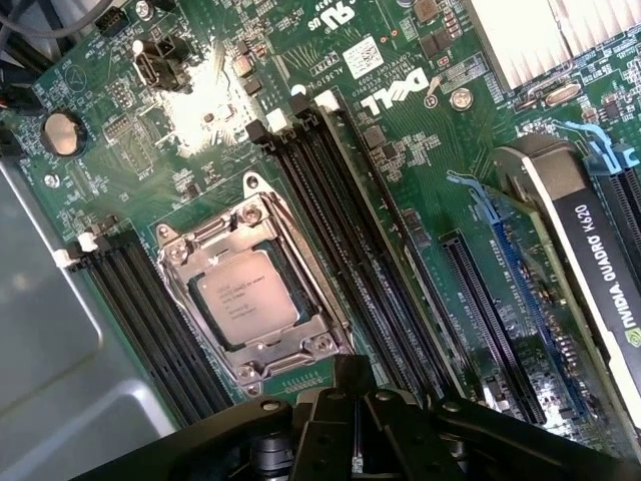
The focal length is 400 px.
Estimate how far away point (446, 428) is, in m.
0.10
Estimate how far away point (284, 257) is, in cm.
18.0
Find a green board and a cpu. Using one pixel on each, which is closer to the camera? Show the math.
Green board: pixel (421, 150), depth ≈ 16.0 cm
Cpu: pixel (247, 297), depth ≈ 18.7 cm
Compare the depths: 16.0 < 18.7
Closer: green board
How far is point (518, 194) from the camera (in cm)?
11.5
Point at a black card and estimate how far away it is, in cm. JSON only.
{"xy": [591, 261], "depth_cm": 9.0}
